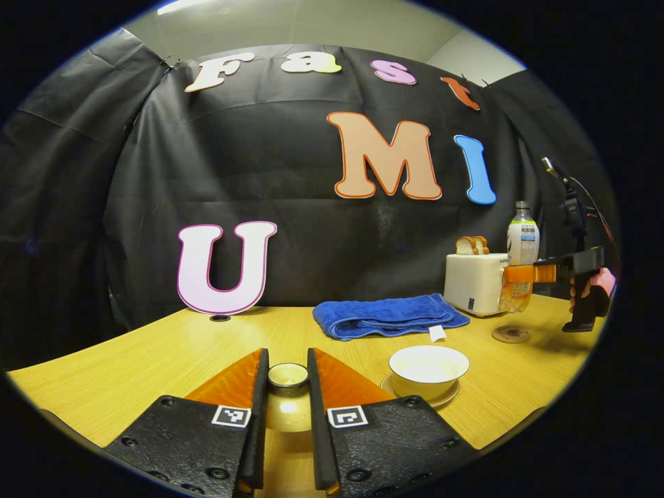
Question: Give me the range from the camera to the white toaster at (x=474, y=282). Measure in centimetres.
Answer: 45.3 cm.

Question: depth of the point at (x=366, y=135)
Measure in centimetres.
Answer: 58.2 cm.

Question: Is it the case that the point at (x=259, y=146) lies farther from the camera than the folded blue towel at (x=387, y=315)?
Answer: Yes.

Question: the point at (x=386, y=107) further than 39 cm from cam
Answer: Yes.

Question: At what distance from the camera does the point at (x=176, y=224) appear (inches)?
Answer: 20.5 in.

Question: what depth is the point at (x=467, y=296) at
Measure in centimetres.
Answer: 47.5 cm.

